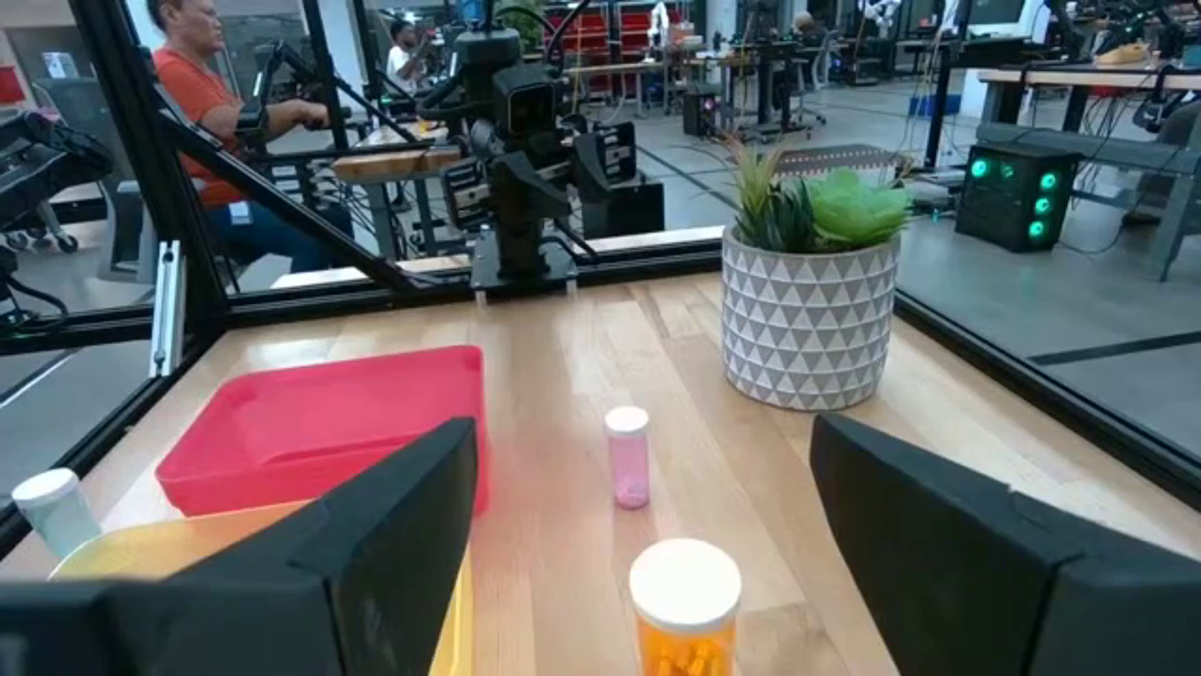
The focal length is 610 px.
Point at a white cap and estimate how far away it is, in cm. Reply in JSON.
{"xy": [685, 579], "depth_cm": 24.7}
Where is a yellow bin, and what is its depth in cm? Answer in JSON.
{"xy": [152, 551], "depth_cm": 29.7}
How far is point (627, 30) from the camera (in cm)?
487.3
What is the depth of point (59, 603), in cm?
3.3
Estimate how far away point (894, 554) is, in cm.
8.3
